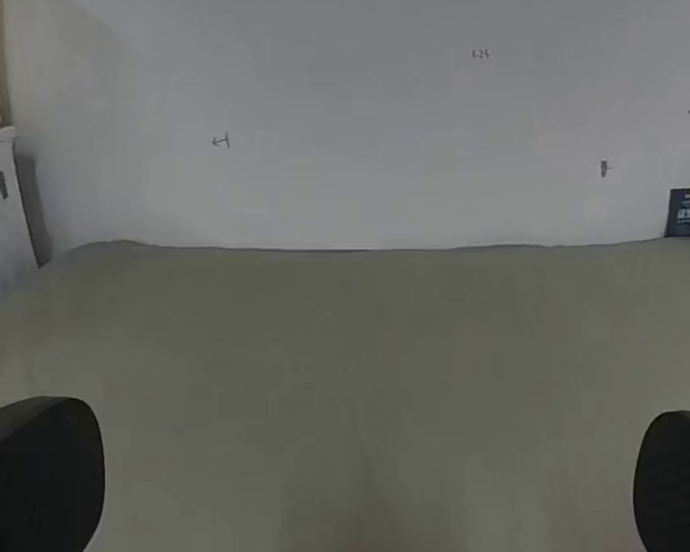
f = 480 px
pixel (x=511, y=167) distance from lens - 111 centimeters.
pixel (x=329, y=140) distance from lens - 112 centimeters.
pixel (x=384, y=34) distance from lens - 100 centimeters.
pixel (x=21, y=139) distance from lens - 120 centimeters.
